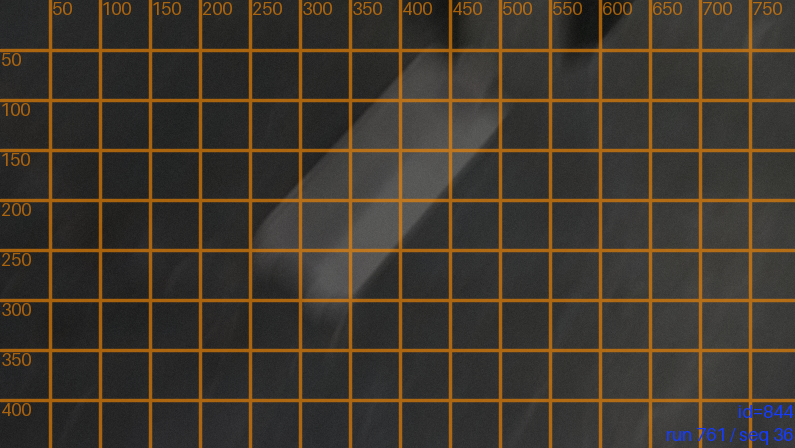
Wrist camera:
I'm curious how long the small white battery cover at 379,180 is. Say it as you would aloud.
Six centimetres

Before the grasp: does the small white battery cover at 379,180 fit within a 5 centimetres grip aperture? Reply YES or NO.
YES

